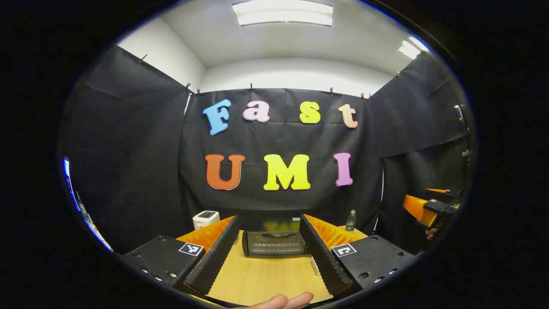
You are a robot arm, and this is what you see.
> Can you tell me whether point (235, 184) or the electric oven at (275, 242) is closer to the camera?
The electric oven at (275, 242)
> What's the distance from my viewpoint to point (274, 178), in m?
0.900 metres
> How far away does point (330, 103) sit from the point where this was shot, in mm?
1048 millimetres
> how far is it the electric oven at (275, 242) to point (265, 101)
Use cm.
112.7 centimetres
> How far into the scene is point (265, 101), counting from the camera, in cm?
107.7 centimetres
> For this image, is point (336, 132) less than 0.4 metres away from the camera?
No
